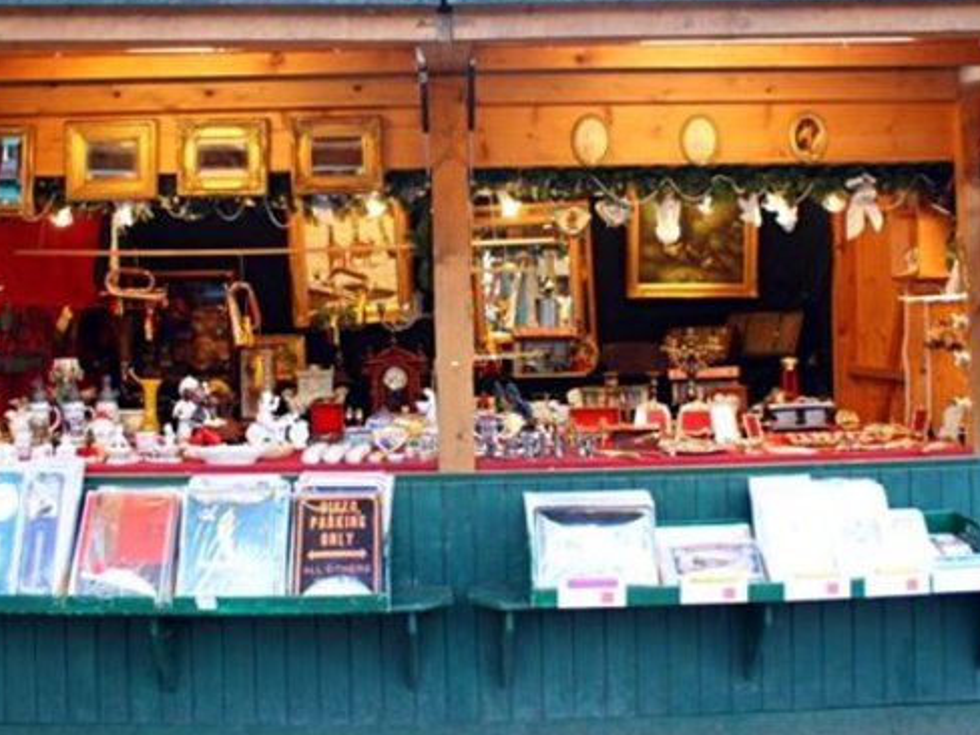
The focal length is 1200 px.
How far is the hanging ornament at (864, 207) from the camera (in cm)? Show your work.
Endpoints: (859, 176), (859, 236)
True size ≈ 28.7 cm
Apparent size = 236 - 176 = 60 px
Depth = focal length * true size / apparent size = 1200 * 28.7 / 60 = 574.0 cm
